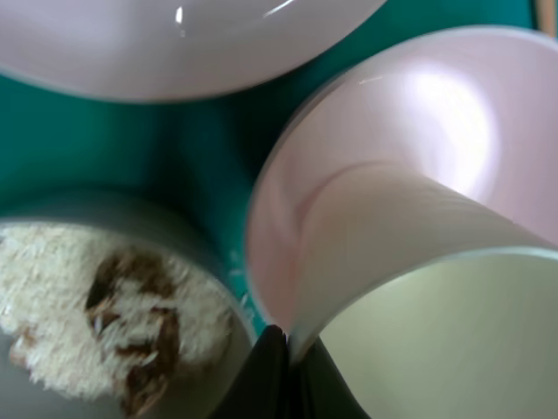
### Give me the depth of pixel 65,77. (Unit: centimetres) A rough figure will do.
roughly 11 centimetres

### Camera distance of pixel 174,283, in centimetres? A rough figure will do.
roughly 14 centimetres

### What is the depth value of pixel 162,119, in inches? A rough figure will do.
roughly 5 inches

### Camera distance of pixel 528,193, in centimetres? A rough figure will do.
roughly 13 centimetres

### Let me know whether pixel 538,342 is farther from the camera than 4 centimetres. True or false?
true

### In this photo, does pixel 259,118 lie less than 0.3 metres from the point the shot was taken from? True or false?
true

